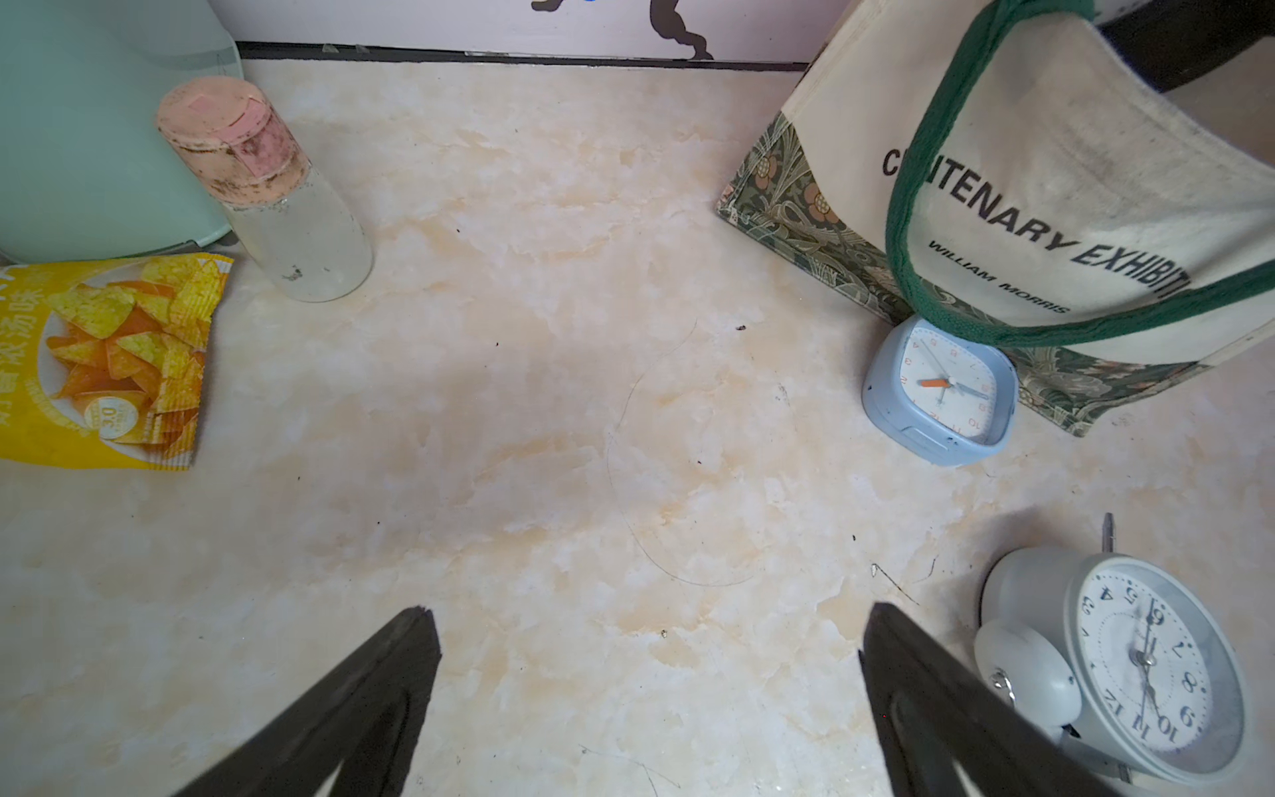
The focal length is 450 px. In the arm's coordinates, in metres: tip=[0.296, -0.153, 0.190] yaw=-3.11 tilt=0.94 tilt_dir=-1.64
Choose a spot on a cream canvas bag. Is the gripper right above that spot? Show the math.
Cream canvas bag: pixel (1034, 137)
Spot straight below the gripper: (600, 625)
Offset right in the image ≈ 0.168 m
Offset up in the image ≈ 0.173 m
Image right, in the arm's axes = (cos(yaw), sin(yaw)) = (cos(-3.11), sin(-3.11)) = (-1.000, -0.032)
Image up, in the arm's axes = (-sin(yaw), cos(yaw)) = (0.032, -1.000)
Move = offset right × image right + offset up × image up = 0.168 × (-1.000, -0.032) + 0.173 × (0.032, -1.000) = (-0.162, -0.178) m
New position = tip + move = (0.296, -0.153) + (-0.162, -0.178) = (0.134, -0.331) m
Distance to move = √((-0.162)² + (-0.178)²) = 0.241 m
Lined up (within 0.02 m)? 0.241 ≥ 0.02, so no
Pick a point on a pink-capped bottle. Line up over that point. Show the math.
Pink-capped bottle: pixel (275, 186)
Spot straight below the gripper: (600, 625)
Offset right in the image ≈ -0.183 m
Offset up in the image ≈ 0.194 m
Image right, in the arm's axes = (cos(yaw), sin(yaw)) = (cos(-3.11), sin(-3.11)) = (-1.000, -0.032)
Image up, in the arm's axes = (-sin(yaw), cos(yaw)) = (0.032, -1.000)
Move = offset right × image right + offset up × image up = -0.183 × (-1.000, -0.032) + 0.194 × (0.032, -1.000) = (0.189, -0.188) m
New position = tip + move = (0.296, -0.153) + (0.189, -0.188) = (0.485, -0.341) m
Distance to move = √(0.189² + (-0.188)²) = 0.267 m
Lined up already (within 0.02 m)? 0.267 ≥ 0.02, so no
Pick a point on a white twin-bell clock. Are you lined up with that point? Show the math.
White twin-bell clock: pixel (1146, 655)
Spot straight below the gripper: (600, 625)
Offset right in the image ≈ 0.303 m
Offset up in the image ≈ -0.015 m
Image right, in the arm's axes = (cos(yaw), sin(yaw)) = (cos(-3.11), sin(-3.11)) = (-1.000, -0.032)
Image up, in the arm's axes = (-sin(yaw), cos(yaw)) = (0.032, -1.000)
Move = offset right × image right + offset up × image up = 0.303 × (-1.000, -0.032) + (-0.015) × (0.032, -1.000) = (-0.303, 0.005) m
New position = tip + move = (0.296, -0.153) + (-0.303, 0.005) = (-0.007, -0.148) m
Distance to move = √((-0.303)² + 0.005²) = 0.303 m
Lined up (within 0.02 m)? 0.303 ≥ 0.02, so no
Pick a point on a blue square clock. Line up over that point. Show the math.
Blue square clock: pixel (941, 389)
Spot straight below the gripper: (600, 625)
Offset right in the image ≈ 0.237 m
Offset up in the image ≈ 0.142 m
Image right, in the arm's axes = (cos(yaw), sin(yaw)) = (cos(-3.11), sin(-3.11)) = (-1.000, -0.032)
Image up, in the arm's axes = (-sin(yaw), cos(yaw)) = (0.032, -1.000)
Move = offset right × image right + offset up × image up = 0.237 × (-1.000, -0.032) + 0.142 × (0.032, -1.000) = (-0.232, -0.150) m
New position = tip + move = (0.296, -0.153) + (-0.232, -0.150) = (0.064, -0.303) m
Distance to move = √((-0.232)² + (-0.150)²) = 0.276 m
Lined up already (within 0.02 m)? 0.276 ≥ 0.02, so no
